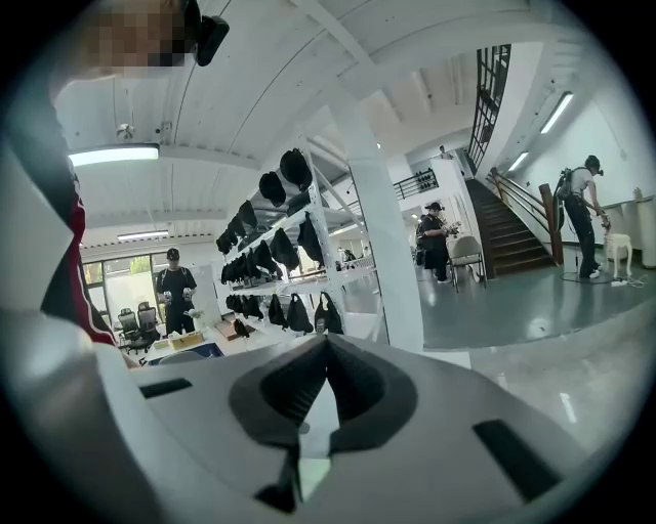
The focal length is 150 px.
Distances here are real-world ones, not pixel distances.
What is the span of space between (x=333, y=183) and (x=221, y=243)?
1543mm

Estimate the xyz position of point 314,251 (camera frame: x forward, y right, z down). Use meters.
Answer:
(0.730, -0.062, -0.042)

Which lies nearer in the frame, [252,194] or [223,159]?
[252,194]

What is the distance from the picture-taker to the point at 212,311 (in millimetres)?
3788

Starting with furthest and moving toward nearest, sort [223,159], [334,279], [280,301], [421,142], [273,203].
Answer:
[421,142]
[223,159]
[280,301]
[273,203]
[334,279]

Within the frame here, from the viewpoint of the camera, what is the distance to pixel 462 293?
69.49 inches

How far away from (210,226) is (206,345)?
3.950 m

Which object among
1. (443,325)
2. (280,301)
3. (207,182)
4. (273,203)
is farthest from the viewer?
(207,182)

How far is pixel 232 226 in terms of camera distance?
1451mm

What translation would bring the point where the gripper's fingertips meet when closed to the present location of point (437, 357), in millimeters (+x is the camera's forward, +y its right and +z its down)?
(281, 361, 262)

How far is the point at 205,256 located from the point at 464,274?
21.433 feet

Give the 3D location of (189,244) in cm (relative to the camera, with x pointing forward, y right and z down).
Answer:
(368.4, -409.5, -47.7)

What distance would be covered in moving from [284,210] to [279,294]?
1.057 m

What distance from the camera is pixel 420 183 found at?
4805 millimetres

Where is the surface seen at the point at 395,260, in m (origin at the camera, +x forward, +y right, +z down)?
(0.979, 0.452, 0.002)

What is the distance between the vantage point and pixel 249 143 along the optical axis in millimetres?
1604

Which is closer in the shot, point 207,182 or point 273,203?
point 273,203

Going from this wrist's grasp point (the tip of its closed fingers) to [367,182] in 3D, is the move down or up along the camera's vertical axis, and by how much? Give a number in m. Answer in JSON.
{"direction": "up", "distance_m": 0.602}

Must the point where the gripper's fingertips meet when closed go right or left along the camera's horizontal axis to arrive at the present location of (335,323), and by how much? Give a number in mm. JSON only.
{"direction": "right", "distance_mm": 47}

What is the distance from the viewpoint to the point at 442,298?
1.899 meters

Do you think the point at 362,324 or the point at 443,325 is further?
the point at 443,325

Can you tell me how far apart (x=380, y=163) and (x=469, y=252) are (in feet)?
5.605

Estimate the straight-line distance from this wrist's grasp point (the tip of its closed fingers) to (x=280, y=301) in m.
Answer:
1.067

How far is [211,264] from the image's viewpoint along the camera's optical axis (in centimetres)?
404.9

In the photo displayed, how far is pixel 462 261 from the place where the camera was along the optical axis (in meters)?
1.728

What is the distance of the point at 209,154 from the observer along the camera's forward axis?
144.7 centimetres

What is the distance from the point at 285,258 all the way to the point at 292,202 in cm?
47.4
